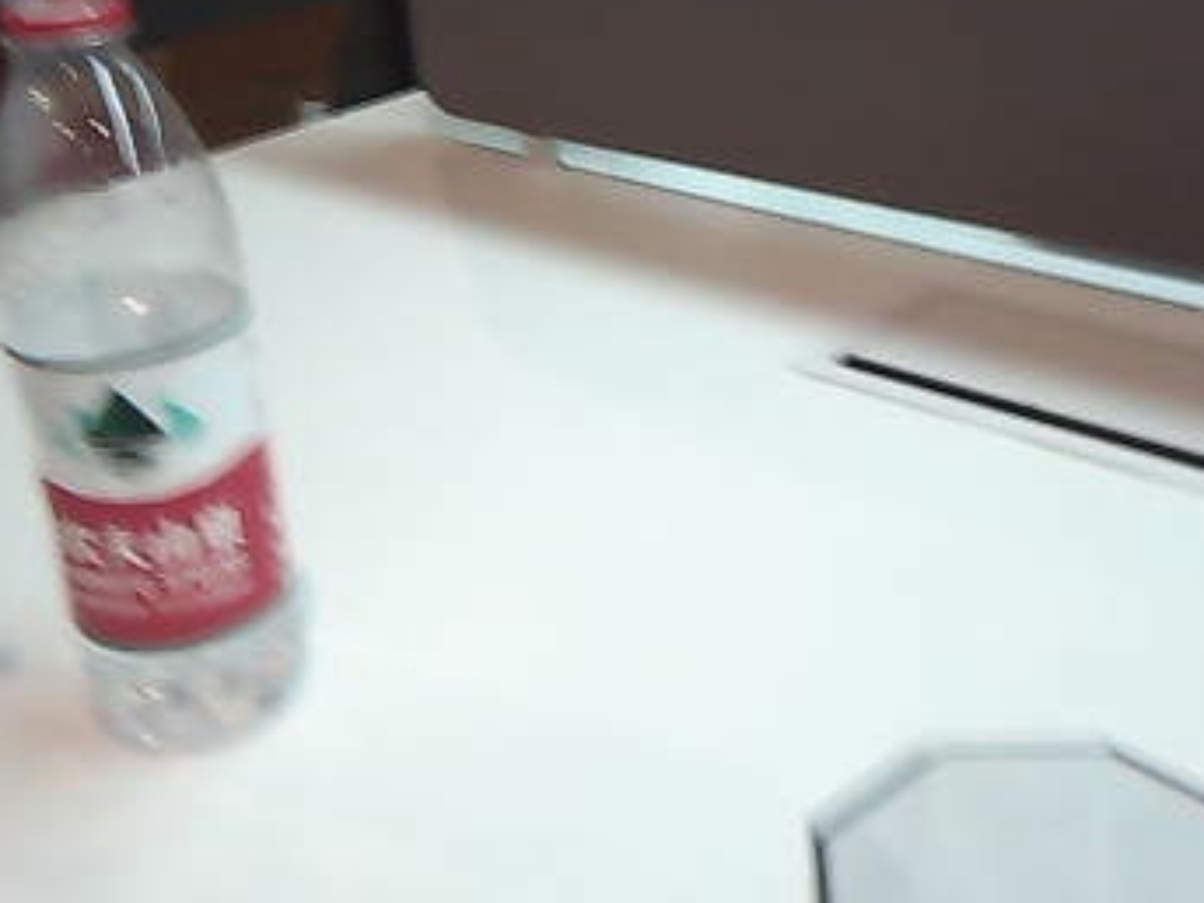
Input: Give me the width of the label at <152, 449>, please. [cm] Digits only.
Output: 5.8
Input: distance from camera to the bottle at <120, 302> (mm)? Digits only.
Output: 412
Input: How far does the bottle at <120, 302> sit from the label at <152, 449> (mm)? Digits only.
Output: 42
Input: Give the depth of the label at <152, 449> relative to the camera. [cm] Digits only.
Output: 42.7
